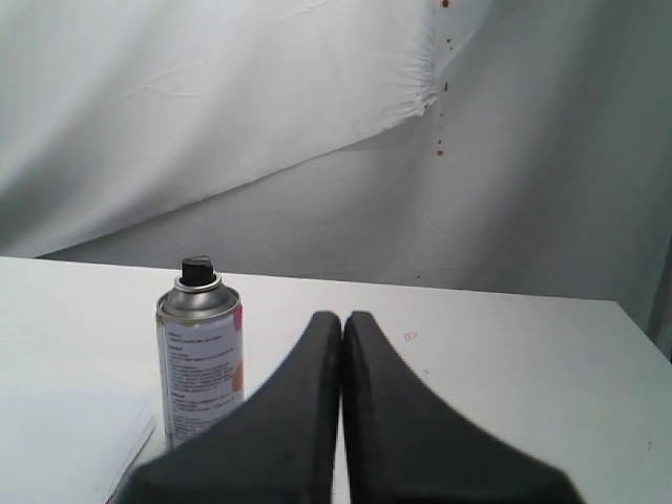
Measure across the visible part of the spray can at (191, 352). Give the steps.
Real span ≈ 5.9 cm
Edge pixels: (158, 354), (242, 350)
Apparent span = √((242 - 158)² + (354 - 350)²) = 84 px
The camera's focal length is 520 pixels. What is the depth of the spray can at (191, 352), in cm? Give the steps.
Depth = focal length · real span / apparent span = 520 · 5.9 / 84 = 36.5 cm
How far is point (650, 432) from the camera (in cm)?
45.4
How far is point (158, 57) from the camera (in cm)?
89.3
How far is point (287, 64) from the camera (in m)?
0.89
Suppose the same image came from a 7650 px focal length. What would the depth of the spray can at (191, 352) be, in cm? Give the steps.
Depth = focal length · real span / apparent span = 7650 · 5.9 / 84 = 537.3 cm
